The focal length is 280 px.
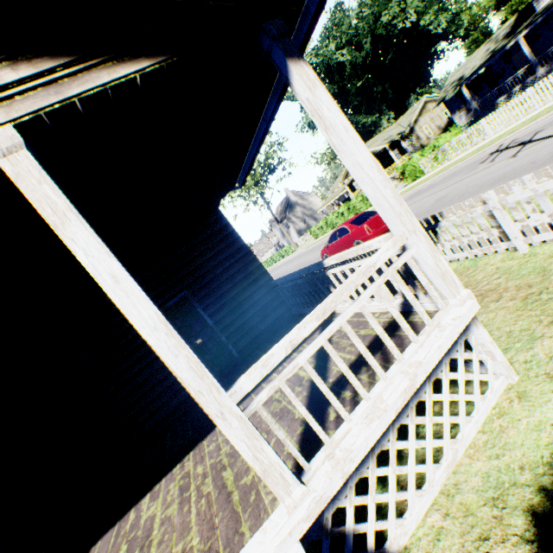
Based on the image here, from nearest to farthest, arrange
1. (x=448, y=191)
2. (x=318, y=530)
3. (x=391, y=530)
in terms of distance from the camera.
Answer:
(x=318, y=530) < (x=391, y=530) < (x=448, y=191)

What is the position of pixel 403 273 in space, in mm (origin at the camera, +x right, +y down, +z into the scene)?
(1555, -37, 3373)

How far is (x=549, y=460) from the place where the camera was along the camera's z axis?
2273 mm

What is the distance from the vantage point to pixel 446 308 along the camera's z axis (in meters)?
2.95

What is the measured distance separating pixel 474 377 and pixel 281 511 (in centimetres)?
235

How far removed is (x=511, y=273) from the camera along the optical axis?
4.66 meters

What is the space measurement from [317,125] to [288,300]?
5.26 meters

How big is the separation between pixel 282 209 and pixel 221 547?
223 ft

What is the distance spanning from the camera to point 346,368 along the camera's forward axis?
98.3 inches

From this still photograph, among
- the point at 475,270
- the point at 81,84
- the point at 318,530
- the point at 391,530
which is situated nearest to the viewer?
the point at 81,84

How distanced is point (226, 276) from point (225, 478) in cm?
471

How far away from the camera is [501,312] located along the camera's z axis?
404 centimetres

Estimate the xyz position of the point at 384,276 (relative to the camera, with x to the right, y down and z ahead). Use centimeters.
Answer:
(107, 0, 274)

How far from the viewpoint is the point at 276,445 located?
121 inches

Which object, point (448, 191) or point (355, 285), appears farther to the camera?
point (448, 191)

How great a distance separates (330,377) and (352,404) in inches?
28.9

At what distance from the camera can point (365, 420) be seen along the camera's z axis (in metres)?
2.41

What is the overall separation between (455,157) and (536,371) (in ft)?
69.8

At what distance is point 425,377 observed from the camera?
9.11 feet

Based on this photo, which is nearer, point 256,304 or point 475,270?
point 475,270

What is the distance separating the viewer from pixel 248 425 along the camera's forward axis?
2.10 metres

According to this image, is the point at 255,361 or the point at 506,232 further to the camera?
the point at 255,361

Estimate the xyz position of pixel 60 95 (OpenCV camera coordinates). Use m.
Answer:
(-1.57, -1.31, 2.00)
